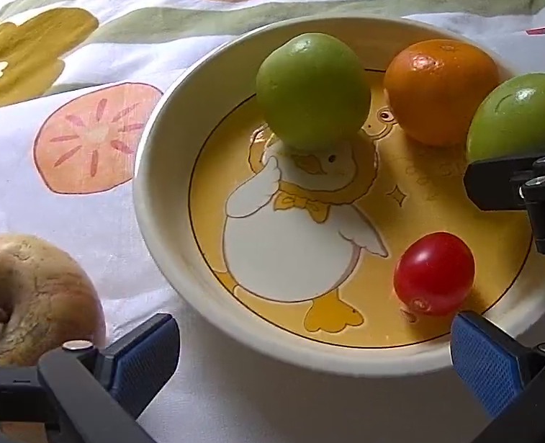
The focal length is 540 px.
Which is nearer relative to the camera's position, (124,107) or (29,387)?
(29,387)

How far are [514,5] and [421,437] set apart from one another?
620 millimetres

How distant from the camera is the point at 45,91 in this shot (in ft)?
1.806

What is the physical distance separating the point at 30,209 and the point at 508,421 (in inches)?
9.65

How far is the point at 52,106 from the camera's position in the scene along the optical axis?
0.982 feet

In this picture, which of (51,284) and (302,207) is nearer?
(51,284)

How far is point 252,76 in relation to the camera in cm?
27.6

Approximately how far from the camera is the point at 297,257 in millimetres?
225

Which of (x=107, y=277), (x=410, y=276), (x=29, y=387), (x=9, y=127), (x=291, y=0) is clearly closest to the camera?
(x=29, y=387)

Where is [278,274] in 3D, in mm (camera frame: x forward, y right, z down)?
(221, 3, 22)

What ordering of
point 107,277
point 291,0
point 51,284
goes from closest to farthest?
point 51,284
point 107,277
point 291,0

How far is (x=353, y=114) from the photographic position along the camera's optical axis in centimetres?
23.4

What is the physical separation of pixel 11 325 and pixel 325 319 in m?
0.117

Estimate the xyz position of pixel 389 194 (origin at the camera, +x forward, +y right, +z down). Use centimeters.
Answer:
(24.1, 5.3, -1.2)

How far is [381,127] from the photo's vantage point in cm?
26.5

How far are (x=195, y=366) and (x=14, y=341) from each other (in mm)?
74

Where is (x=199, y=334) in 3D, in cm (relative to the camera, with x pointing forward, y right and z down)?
(21.3, -3.0, 4.6)

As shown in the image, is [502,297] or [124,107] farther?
[124,107]

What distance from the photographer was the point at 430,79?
226mm

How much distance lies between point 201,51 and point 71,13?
0.223m

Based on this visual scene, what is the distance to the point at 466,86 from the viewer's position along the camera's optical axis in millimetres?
223

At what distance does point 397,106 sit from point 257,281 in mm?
101

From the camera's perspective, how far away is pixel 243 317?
0.195 meters
